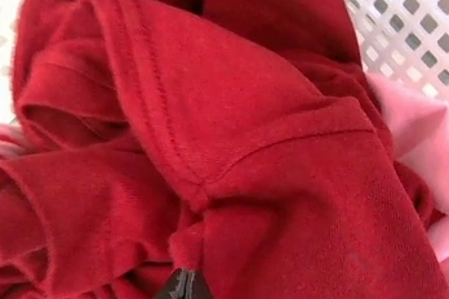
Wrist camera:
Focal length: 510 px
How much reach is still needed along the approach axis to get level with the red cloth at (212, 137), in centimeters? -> 4.8 cm
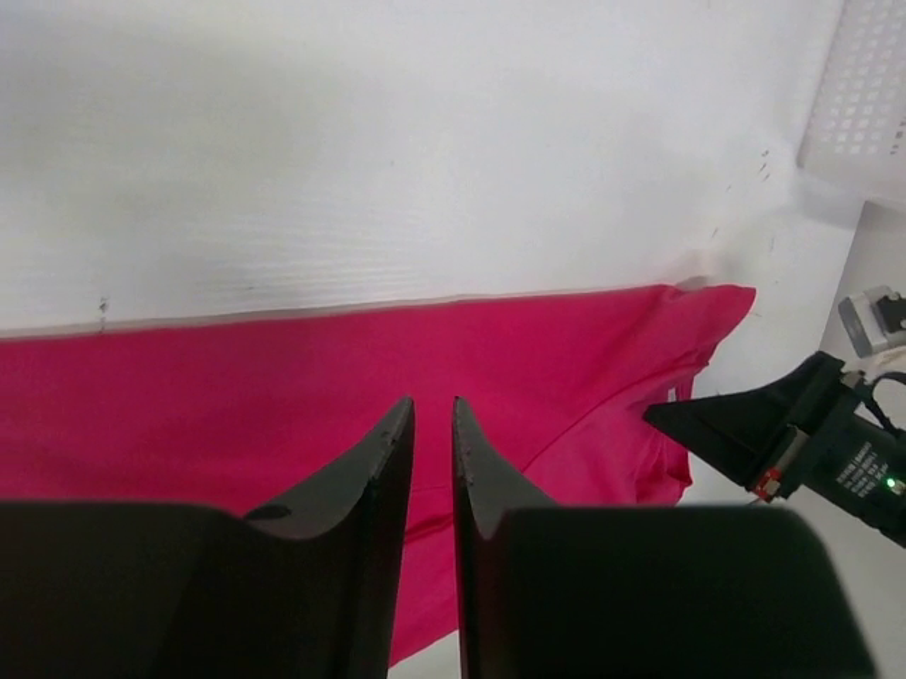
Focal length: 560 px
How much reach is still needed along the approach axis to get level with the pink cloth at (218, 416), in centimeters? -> 4.1 cm
